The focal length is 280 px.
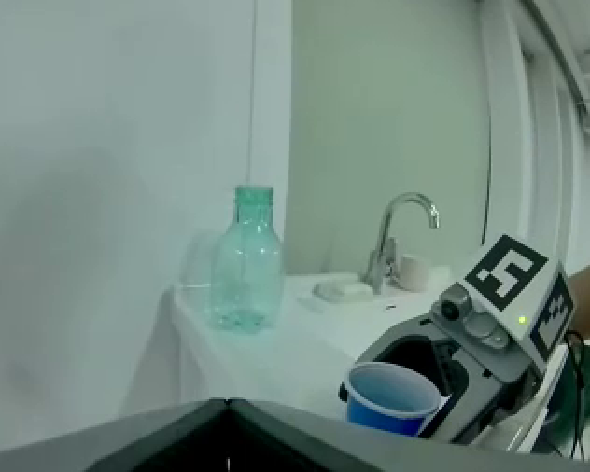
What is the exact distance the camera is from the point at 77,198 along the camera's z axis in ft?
1.326

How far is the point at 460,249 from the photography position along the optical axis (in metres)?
1.437

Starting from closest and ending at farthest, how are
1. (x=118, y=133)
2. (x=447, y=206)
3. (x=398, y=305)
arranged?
(x=118, y=133)
(x=398, y=305)
(x=447, y=206)

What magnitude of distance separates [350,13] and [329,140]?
52.8cm

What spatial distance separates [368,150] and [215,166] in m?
0.632

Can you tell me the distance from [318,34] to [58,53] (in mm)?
768

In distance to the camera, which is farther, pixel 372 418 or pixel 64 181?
pixel 64 181

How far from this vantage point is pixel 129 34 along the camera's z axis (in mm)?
424

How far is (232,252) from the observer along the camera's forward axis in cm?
43.8

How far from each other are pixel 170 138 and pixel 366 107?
74.1 cm

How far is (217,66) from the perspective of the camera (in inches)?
20.71

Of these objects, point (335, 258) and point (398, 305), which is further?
point (335, 258)

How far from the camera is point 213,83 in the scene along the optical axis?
0.526m

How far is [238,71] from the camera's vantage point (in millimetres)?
551

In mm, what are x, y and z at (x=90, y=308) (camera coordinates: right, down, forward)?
(-380, 135, 427)

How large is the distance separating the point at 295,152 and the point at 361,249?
1.336 ft

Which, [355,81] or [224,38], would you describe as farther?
[355,81]

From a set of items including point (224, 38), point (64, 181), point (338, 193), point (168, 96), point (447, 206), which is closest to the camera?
point (64, 181)

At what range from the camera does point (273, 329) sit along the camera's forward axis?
477 mm

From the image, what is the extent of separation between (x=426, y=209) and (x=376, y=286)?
23.0 cm

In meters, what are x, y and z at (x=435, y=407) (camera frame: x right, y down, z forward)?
(0.108, 0.121, 0.183)

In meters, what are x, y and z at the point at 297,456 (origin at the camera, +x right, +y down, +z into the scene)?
(0.004, 0.059, 0.065)

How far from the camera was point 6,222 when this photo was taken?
1.093ft
